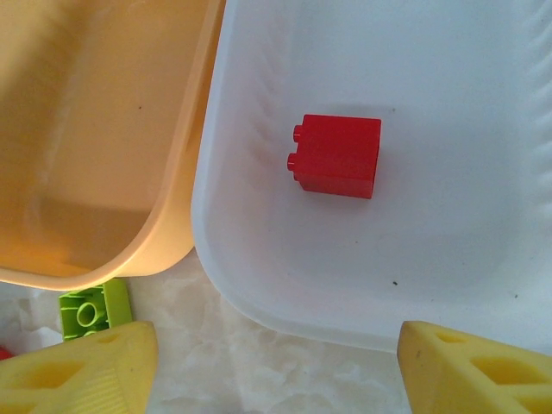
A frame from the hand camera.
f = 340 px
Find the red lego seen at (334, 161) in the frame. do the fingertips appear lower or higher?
In the frame, the fingertips appear lower than the red lego seen at (334, 161).
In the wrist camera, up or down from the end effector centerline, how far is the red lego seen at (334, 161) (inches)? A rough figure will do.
1 inch up.
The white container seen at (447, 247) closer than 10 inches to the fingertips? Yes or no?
Yes.
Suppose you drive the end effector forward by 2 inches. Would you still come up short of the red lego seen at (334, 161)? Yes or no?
Yes.
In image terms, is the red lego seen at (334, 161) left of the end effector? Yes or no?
No.
